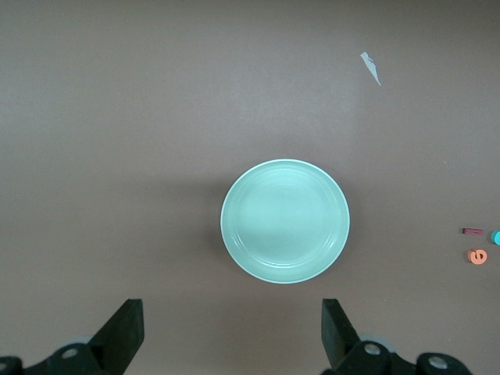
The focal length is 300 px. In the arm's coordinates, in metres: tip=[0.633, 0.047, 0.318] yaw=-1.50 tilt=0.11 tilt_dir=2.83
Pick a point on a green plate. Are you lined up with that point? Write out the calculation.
Green plate: at (285, 221)
Going straight down, the gripper lands at: (254, 192)
Gap right in the picture ≈ 0.049 m
Gap up in the picture ≈ -0.049 m
Picture right, in the arm's axes = (cos(yaw), sin(yaw)) = (cos(-1.50), sin(-1.50)) = (0.071, -0.997)
Picture up, in the arm's axes = (-sin(yaw), cos(yaw)) = (0.997, 0.071)
Move = gap right × picture right + gap up × picture up = 0.049 × (0.071, -0.997) + (-0.049) × (0.997, 0.071) = (-0.045, -0.052) m
New position = tip + move = (0.633, 0.047) + (-0.045, -0.052) = (0.588, -0.005) m
Distance to move = √((-0.045)² + (-0.052)²) = 0.069 m
Lined up (within 0.02 m)? 0.069 ≥ 0.02, so no
